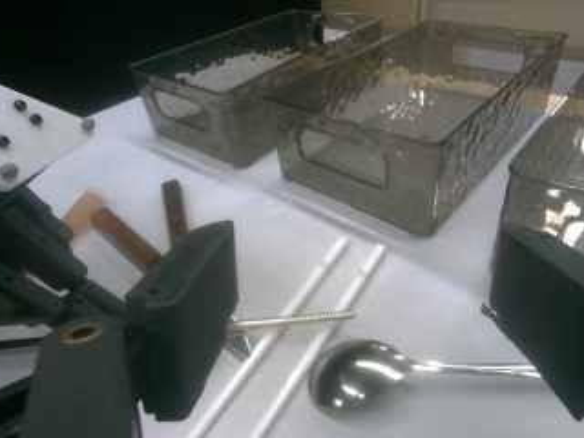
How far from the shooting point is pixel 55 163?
439mm

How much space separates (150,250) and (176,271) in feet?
0.758

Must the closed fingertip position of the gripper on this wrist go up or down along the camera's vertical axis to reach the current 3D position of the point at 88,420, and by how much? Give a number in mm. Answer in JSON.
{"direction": "down", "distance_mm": 17}

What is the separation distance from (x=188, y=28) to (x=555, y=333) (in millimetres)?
854

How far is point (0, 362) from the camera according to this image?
249mm

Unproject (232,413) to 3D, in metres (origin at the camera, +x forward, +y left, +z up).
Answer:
(0.201, 0.029, -0.097)

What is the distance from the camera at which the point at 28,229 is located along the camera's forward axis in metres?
0.211

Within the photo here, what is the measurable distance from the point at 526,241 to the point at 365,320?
159 mm

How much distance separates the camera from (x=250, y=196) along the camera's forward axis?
0.347m

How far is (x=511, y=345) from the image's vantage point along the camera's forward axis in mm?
205

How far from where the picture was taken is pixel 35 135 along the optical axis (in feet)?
0.583

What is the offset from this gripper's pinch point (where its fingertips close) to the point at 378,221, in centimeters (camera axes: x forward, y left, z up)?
(18.8, -4.7, 0.5)

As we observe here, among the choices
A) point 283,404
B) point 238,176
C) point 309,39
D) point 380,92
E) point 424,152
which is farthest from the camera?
point 309,39

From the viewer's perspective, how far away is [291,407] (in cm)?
19.9

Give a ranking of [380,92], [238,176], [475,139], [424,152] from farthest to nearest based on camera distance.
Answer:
[380,92] > [238,176] > [475,139] > [424,152]

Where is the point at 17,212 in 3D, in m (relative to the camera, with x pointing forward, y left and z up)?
(0.211, 0.137, 0.003)

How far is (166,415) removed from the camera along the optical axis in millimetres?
71

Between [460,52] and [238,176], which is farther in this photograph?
[460,52]

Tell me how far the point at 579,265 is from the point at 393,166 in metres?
0.190

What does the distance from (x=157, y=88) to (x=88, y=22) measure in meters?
0.351

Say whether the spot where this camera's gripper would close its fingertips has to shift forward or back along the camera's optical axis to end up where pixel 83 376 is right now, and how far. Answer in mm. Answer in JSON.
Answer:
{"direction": "back", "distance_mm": 56}

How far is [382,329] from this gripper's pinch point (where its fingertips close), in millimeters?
132

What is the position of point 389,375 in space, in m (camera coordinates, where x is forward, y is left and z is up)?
(0.193, -0.049, -0.078)

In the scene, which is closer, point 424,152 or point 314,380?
point 314,380

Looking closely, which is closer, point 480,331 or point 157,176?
point 480,331

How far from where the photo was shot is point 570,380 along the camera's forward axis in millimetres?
71

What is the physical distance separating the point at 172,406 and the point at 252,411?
0.145 meters
